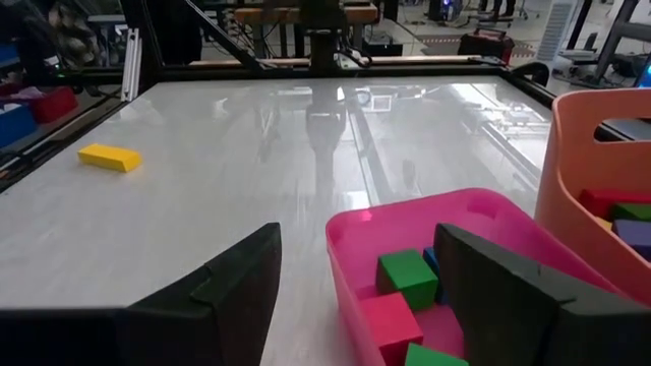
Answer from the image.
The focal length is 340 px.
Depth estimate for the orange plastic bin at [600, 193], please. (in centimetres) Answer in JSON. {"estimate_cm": 27.0}
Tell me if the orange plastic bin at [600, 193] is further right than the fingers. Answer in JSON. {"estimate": true}
